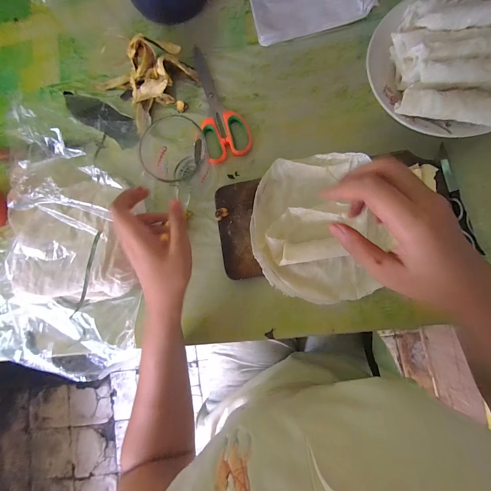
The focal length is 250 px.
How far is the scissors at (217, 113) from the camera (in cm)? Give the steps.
Edges: (195, 46), (226, 159)
Real span across the view ≈ 17.9 cm
Apparent span = √((226 − 195)² + (159 − 46)²) = 117 px
Depth = focal length × real span ÷ apparent span = 250 × 17.9 ÷ 117 = 38.2 cm
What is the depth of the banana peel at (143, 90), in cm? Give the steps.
Edges: (129, 42), (185, 109)
Real span across the view ≈ 13.4 cm
Apparent span = √((185 − 129)² + (109 − 42)²) = 87 px
Depth = focal length × real span ÷ apparent span = 250 × 13.4 ÷ 87 = 38.5 cm
